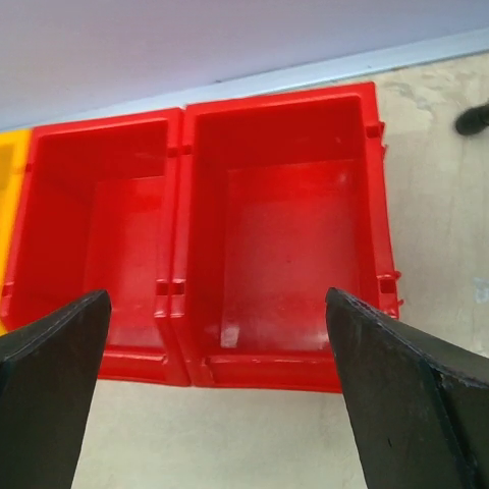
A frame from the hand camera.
- Should someone behind the camera, looking the same way, grab the black tripod at (475,119) with their left or right hand if they want to reach across their body?
A: left B: right
- A
- From the point of view of a person staring straight into this camera, is the black tripod at (475,119) toward their right or left?
A: left B: right
- A
